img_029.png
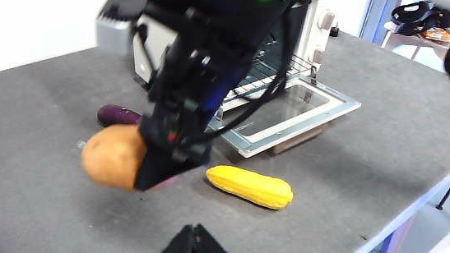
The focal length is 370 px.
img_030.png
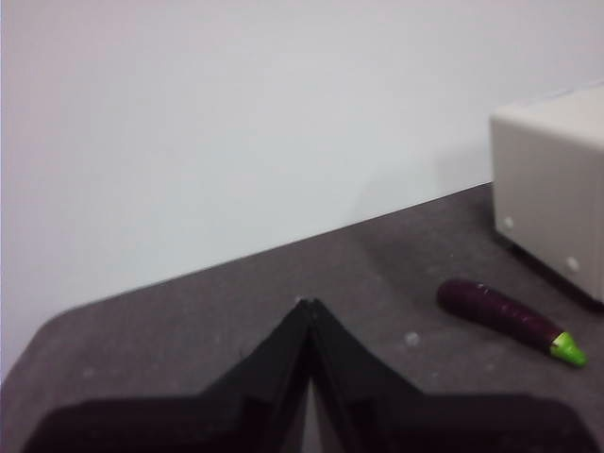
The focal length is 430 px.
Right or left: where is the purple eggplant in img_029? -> left
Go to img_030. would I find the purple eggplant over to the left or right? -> right
